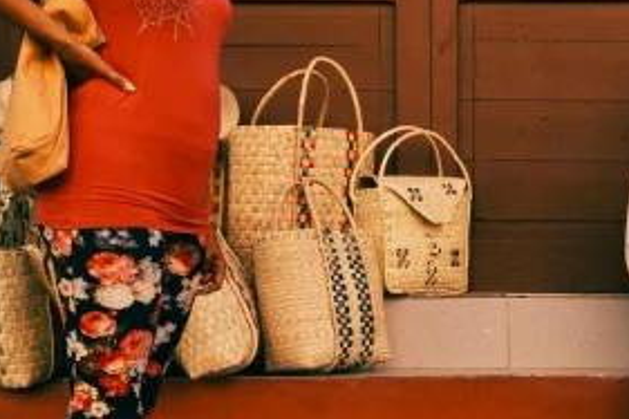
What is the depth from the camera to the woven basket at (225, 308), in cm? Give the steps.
Opposite edges: (236, 255), (190, 378)
True size parallel to the image plane ~ 33.9 cm
Size in pixels = sqrt((236 - 190)**2 + (378 - 255)**2) = 131 px
Focal length ~ 1630 px
Distance = focal length * true size / size in pixels = 1630 * 33.9 / 131 = 421.8 cm
